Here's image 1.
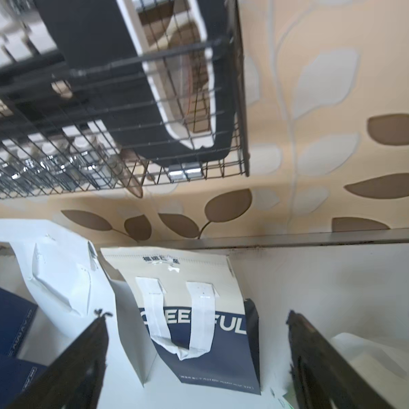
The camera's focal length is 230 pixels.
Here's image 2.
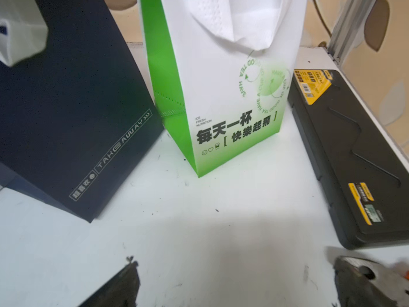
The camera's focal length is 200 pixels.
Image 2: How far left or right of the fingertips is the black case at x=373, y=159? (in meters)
right by 0.149 m
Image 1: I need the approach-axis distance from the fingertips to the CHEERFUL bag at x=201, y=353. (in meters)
0.106 m
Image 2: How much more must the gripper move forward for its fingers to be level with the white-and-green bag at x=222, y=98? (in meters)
0.106 m
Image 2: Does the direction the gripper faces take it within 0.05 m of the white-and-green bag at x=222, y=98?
no
